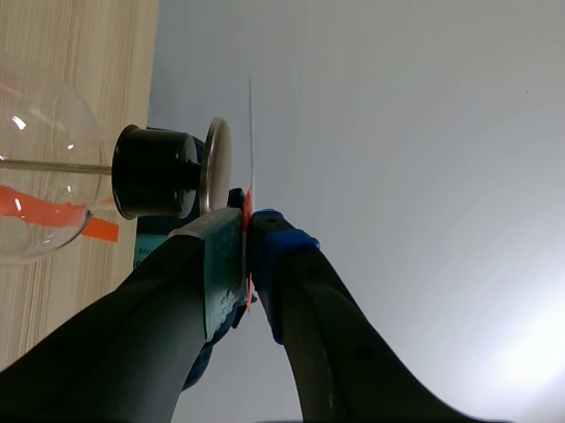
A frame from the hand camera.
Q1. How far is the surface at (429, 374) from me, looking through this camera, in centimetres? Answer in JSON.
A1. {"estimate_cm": 160.2}

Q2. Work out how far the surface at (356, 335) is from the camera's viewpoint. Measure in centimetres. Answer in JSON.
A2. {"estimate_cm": 7.0}

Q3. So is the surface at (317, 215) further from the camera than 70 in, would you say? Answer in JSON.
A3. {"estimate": false}

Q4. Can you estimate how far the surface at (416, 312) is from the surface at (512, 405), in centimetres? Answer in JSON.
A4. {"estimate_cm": 79.8}

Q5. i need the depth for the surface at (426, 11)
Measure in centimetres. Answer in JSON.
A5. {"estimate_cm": 85.7}

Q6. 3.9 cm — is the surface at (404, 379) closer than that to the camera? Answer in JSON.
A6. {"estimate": false}

